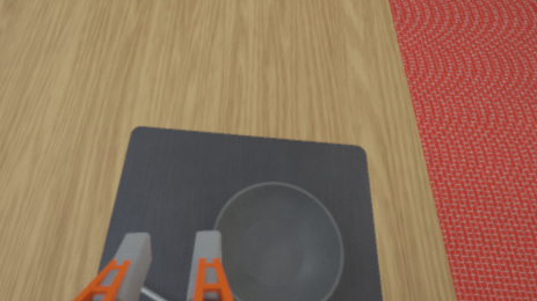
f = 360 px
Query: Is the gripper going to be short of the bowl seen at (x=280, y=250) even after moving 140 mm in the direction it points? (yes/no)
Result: Yes.
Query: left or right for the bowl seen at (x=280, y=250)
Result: right
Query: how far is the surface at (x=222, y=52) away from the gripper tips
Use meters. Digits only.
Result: 0.408
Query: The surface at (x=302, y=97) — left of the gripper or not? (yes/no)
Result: No.
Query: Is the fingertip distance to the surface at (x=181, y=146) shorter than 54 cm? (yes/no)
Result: Yes.
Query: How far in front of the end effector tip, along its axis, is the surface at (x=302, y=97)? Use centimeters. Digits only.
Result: 35.5
